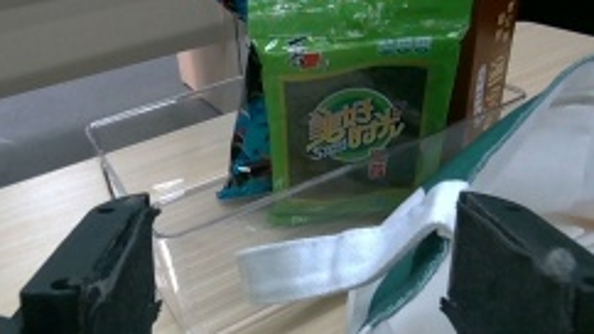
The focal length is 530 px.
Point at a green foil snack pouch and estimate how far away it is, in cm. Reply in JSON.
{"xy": [359, 50], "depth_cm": 28.1}
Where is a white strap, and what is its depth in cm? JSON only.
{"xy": [303, 268], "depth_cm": 21.1}
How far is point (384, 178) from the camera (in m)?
0.303
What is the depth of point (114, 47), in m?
1.568
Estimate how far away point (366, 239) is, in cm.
19.8
